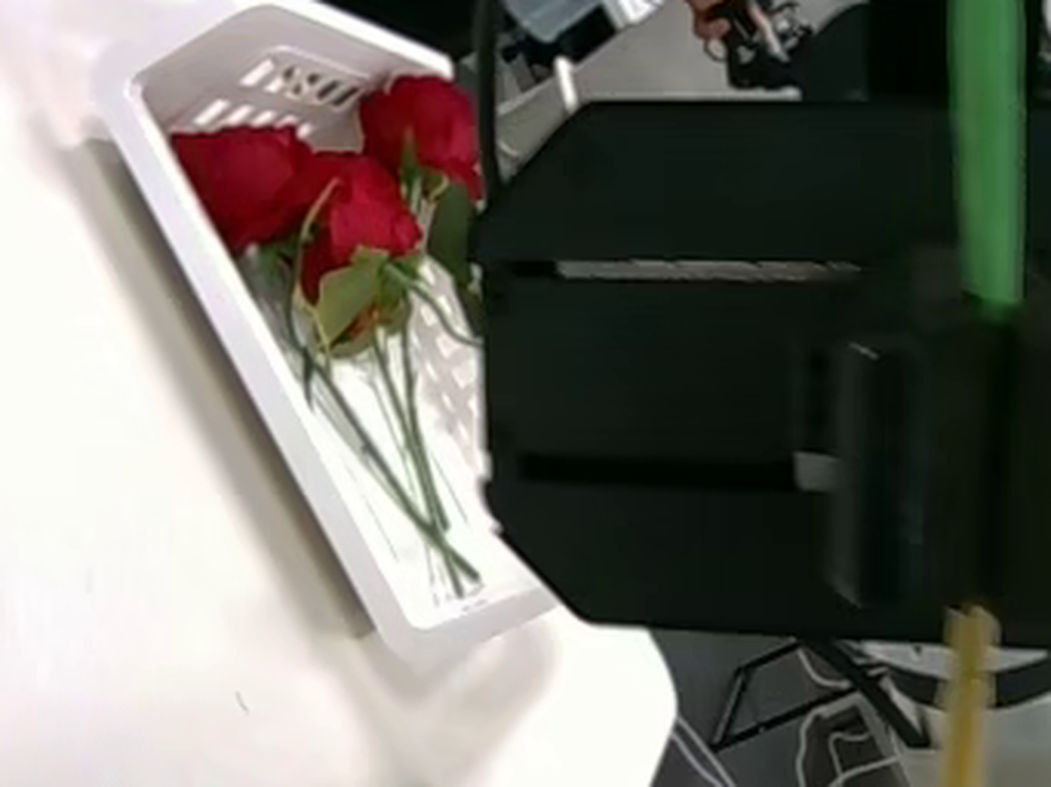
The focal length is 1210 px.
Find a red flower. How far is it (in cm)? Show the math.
Location: (244, 182)
Edges: (200, 201), (306, 145)
Span in the image = √((306 - 200)² + (201 - 145)²) = 120 px
True span ≈ 6.7 cm
Distance from the camera = focal length · true span / span in the image = 1210 · 6.7 / 120 = 67.6 cm
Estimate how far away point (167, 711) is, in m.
0.506
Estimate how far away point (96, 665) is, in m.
0.484
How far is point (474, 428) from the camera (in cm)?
88.2
